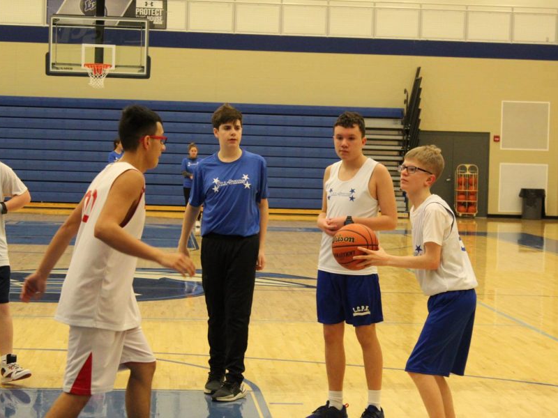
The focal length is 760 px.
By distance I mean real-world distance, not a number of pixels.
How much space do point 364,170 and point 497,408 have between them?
67.0 inches

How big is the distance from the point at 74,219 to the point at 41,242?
9.79 m

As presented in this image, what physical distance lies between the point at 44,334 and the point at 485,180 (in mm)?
17381

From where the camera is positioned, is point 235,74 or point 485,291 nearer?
point 485,291

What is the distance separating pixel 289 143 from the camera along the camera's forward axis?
2050 cm

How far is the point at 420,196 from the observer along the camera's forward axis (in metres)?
3.93

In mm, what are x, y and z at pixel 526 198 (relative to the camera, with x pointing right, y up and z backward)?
(7036, 287, -21515)

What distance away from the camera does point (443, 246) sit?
12.5 feet

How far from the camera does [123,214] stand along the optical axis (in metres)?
3.12

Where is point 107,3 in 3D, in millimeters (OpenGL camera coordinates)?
(-3158, 3773, -13960)

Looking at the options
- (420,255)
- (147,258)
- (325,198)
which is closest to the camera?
(147,258)

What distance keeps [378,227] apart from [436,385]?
1.05 meters

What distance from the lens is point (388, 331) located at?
270 inches

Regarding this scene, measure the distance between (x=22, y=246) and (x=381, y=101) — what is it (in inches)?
477

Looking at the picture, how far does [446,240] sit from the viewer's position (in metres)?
3.80

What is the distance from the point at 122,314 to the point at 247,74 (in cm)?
1802

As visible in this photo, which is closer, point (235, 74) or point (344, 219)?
point (344, 219)

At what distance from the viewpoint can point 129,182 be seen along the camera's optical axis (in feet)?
10.3

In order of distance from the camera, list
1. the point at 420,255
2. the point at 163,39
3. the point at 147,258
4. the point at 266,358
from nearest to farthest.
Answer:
the point at 147,258, the point at 420,255, the point at 266,358, the point at 163,39

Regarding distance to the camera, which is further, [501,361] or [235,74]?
[235,74]

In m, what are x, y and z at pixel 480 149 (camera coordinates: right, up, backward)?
(5.76, 1.71, -21.72)

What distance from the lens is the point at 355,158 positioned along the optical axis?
458cm

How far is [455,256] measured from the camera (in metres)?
3.81
